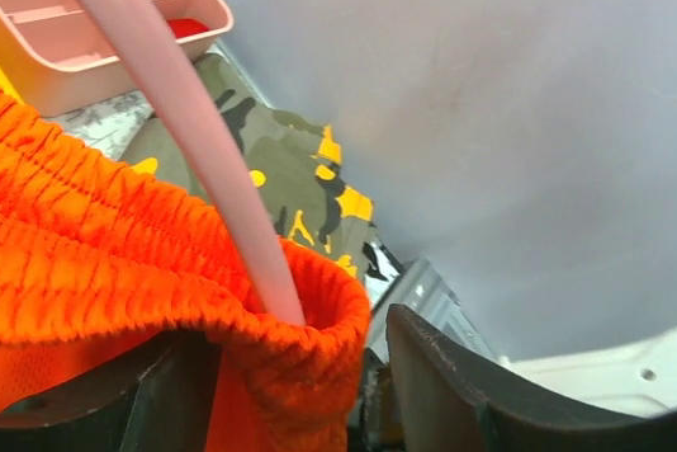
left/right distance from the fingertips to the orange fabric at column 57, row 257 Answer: It comes to 6 centimeters left.
